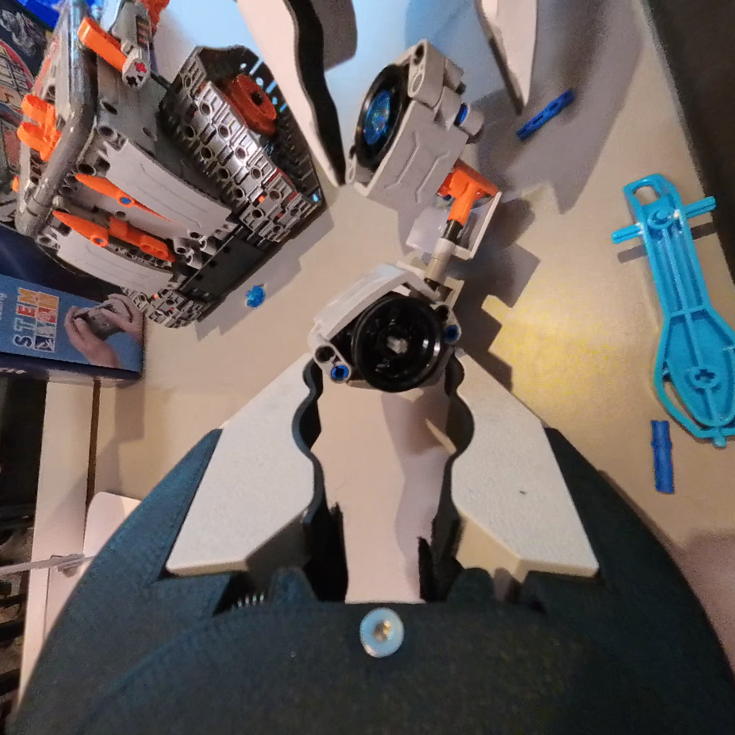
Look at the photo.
I want the depth gap: how far behind the spot at pixel (557,383) is the spot at pixel (282,286)? Report lengths in cm. Answer in a sentence.
Taking the spot at pixel (557,383) as the reference, the spot at pixel (282,286) is farther away by 11.0 centimetres.
Report the depth value at the spot at pixel (210,248). Report lengths in cm. Answer in a sentence.
The spot at pixel (210,248) lies at roughly 23.2 centimetres from the camera.
Estimate the distance from the camera to the spot at pixel (82,122). Report lengths in cm. Answer in a sentence.
From the viewpoint of this photo, the spot at pixel (82,122) is 16.4 centimetres away.
